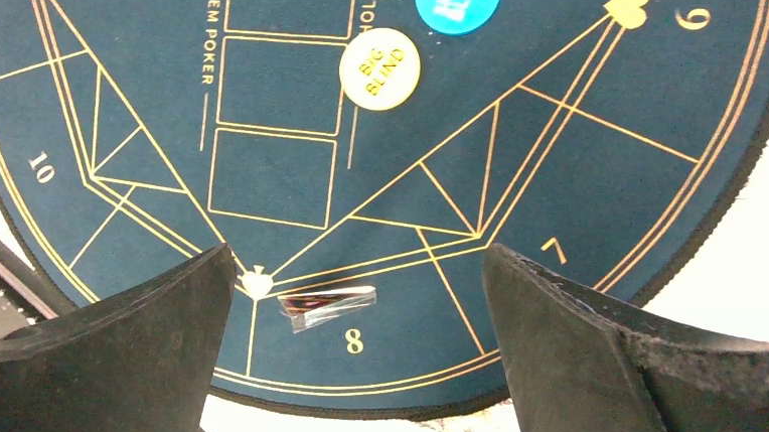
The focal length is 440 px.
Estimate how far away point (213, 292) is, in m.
0.129
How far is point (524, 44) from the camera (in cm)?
25.9
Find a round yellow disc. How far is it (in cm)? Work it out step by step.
Location: (380, 59)
Edge pixels: (379, 28), (379, 110)
Apparent size = 110 − 28 = 82 px
True size ≈ 5.1 cm
Depth = focal length × true size / apparent size = 440 × 5.1 / 82 = 27.4 cm
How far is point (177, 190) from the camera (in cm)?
31.7
